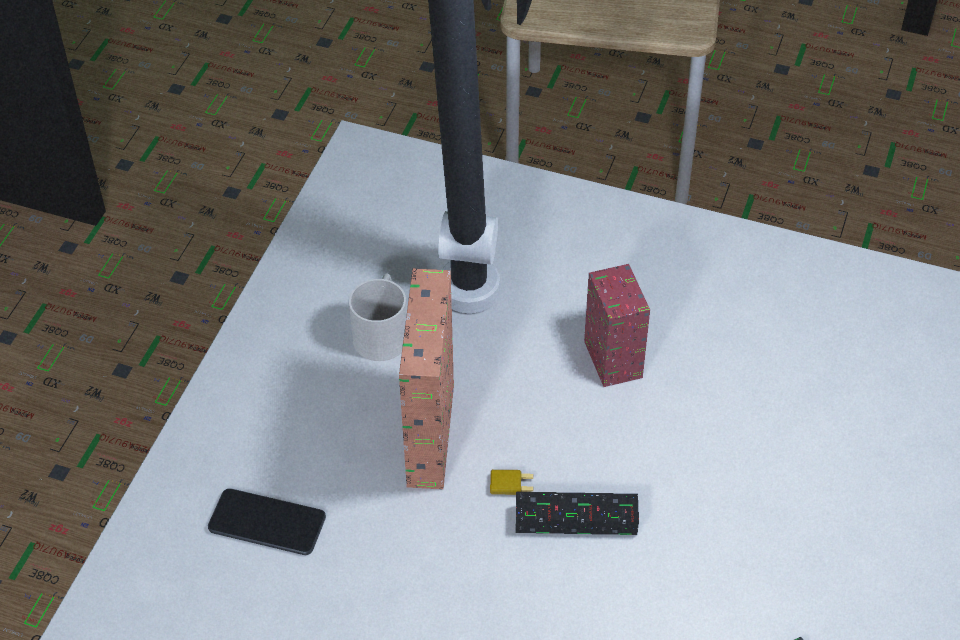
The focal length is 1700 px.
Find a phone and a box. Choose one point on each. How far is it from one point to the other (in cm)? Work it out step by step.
Phone: at (267, 521), depth ≈ 242.9 cm
Box: at (427, 378), depth ≈ 227.0 cm
Offset in the image plane ≈ 31.4 cm
Depth offset = 242.9 - 227.0 = 15.9 cm
Distance = √(offset in the image plane² + depth offset²) = √(31.4² + 15.9²) = 35.2 cm
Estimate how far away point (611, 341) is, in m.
2.506
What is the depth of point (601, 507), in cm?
240.6
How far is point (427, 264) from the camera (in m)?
2.751
